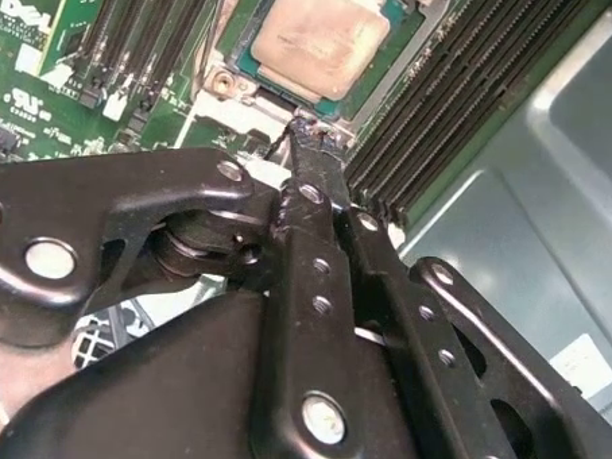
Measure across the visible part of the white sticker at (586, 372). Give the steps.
True span: about 1.5 cm
Opposite edges: (567, 346), (600, 390)
Apparent span = sqrt((600 - 567)^2 + (390 - 346)^2) = 55 px
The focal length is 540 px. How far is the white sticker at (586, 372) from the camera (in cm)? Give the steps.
Distance from the camera = focal length * true span / apparent span = 540 * 1.5 / 55 = 14.7 cm
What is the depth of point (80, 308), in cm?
6.8
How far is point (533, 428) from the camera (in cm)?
9.5
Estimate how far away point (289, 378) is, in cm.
6.5
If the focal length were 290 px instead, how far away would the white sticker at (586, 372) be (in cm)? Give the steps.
Distance from the camera = focal length * true span / apparent span = 290 * 1.5 / 55 = 7.9 cm
